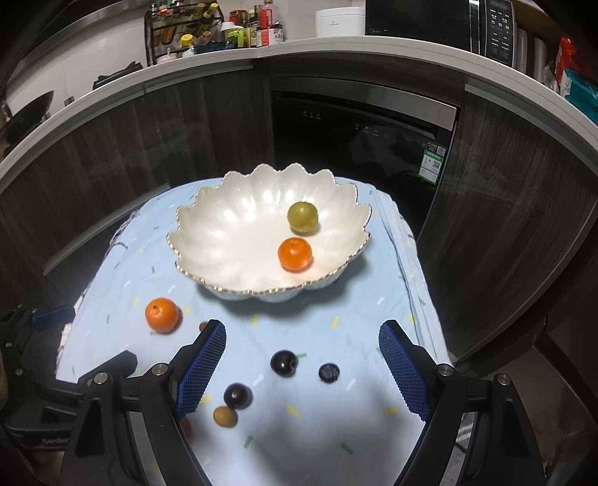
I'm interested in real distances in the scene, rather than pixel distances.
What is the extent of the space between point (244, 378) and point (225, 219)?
0.27 m

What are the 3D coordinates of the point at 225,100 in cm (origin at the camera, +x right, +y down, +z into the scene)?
(-24.4, -50.4, 58.5)

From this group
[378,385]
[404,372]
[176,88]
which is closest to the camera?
[404,372]

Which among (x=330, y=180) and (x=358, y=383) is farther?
(x=330, y=180)

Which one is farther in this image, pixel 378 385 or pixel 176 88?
pixel 176 88

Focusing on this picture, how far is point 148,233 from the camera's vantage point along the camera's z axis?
378 mm

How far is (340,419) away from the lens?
0.18 metres

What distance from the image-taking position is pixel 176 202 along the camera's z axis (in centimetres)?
45.1

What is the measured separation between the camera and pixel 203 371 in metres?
0.08

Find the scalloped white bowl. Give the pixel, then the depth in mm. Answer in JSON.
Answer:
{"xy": [231, 239], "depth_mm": 358}

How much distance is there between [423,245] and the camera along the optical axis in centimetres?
50.7

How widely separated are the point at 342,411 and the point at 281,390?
0.07 meters

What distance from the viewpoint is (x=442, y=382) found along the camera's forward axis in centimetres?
6.1

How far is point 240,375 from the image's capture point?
0.712ft

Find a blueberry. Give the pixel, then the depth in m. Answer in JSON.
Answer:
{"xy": [328, 373], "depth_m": 0.208}

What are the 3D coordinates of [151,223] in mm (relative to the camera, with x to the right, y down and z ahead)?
(-313, -70, 401)

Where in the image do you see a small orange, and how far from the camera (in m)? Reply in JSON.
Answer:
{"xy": [295, 254], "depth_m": 0.291}

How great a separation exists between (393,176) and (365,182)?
93mm

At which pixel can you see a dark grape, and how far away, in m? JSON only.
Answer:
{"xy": [283, 363], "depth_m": 0.210}

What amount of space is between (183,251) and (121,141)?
503 millimetres

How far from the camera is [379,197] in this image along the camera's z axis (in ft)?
1.38

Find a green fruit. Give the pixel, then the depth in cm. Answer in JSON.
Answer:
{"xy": [302, 217], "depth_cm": 33.3}
